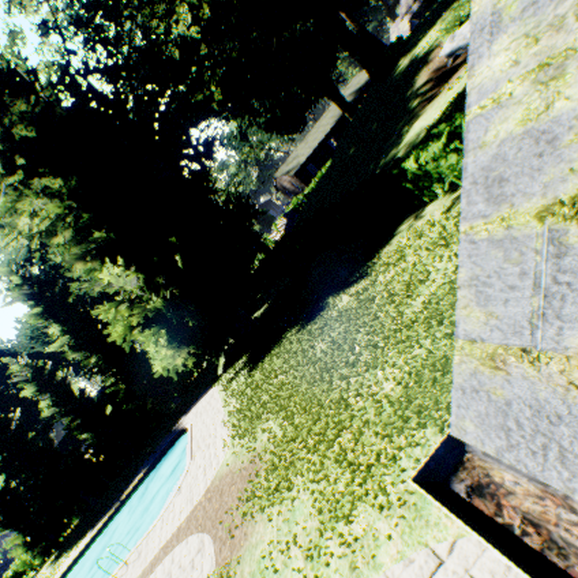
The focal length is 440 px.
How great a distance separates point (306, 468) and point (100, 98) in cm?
1858

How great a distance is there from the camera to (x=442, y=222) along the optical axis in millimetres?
13975

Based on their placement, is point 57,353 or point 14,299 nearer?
point 14,299

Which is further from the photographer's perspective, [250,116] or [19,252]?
[250,116]

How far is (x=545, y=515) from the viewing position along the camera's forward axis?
117cm

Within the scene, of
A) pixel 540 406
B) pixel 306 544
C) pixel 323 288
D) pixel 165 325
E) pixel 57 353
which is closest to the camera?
pixel 540 406

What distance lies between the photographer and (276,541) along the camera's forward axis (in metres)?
8.25

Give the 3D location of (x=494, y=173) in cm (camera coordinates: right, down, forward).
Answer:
(52, -29, 125)

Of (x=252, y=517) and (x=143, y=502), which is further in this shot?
(x=143, y=502)

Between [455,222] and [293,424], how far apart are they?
7195mm

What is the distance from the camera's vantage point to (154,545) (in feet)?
45.1

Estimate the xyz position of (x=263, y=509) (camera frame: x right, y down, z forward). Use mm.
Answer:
(-597, 5124, 9572)

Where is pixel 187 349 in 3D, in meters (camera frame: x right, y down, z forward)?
(-5.65, 3.40, 23.29)

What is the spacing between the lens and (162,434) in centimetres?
2907

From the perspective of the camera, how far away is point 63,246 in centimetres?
2305

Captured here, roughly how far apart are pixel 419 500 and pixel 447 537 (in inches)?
33.1

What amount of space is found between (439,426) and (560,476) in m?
6.59

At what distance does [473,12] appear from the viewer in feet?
4.54

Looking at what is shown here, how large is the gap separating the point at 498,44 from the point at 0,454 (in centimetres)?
3788

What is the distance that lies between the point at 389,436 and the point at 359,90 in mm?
70544

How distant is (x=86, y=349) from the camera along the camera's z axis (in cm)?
3176

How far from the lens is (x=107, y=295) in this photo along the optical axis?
39.8 metres

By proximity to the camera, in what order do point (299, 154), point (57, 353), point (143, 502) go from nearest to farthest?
point (143, 502) < point (57, 353) < point (299, 154)
